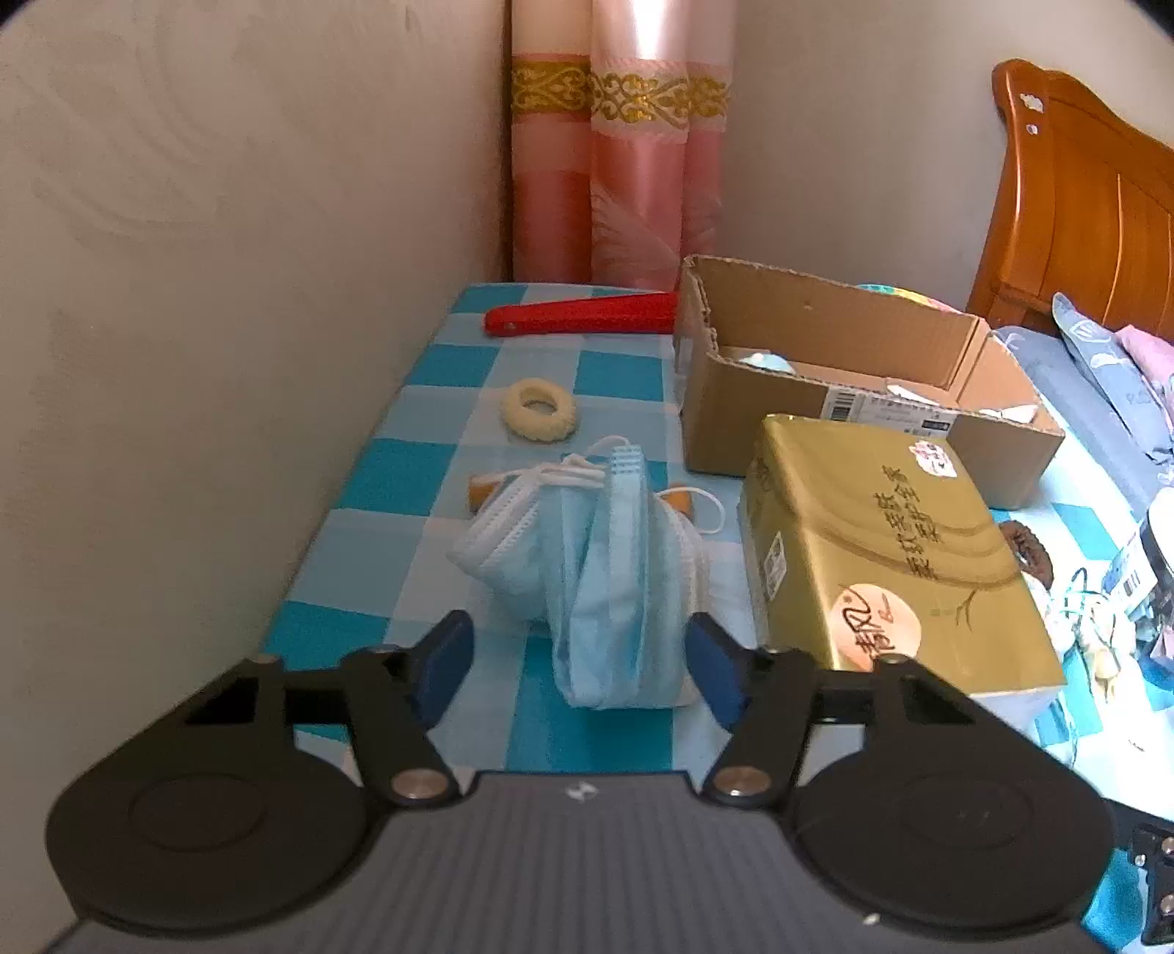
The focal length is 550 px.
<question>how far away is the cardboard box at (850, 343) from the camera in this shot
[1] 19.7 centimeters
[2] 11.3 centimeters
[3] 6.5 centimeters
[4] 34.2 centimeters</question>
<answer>[4]</answer>
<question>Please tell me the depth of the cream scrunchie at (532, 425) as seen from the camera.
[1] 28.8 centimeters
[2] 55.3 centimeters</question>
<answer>[1]</answer>
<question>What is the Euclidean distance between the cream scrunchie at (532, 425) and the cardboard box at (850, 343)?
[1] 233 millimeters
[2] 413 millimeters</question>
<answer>[1]</answer>
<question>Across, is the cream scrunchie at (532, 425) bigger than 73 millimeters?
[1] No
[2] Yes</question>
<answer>[1]</answer>
